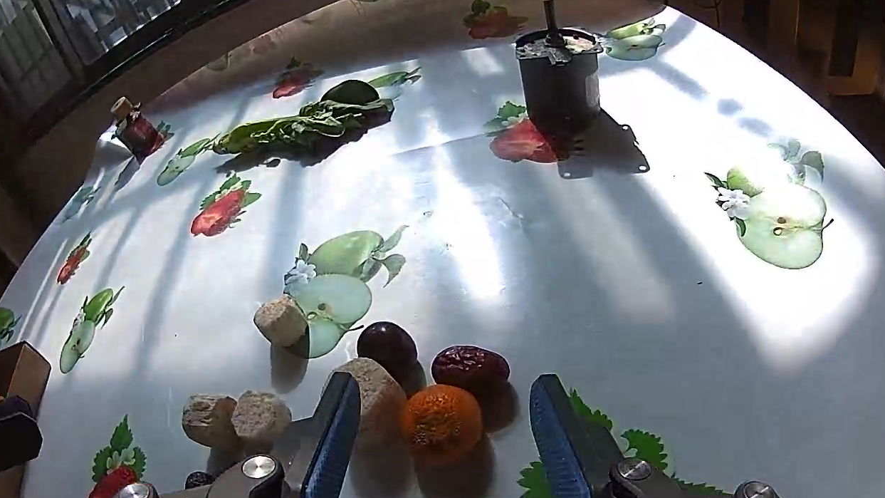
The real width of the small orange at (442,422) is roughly 3.0 cm.
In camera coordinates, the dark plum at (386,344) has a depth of 18.5 cm.
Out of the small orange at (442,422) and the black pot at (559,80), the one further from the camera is the black pot.
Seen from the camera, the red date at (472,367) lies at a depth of 17.0 cm.
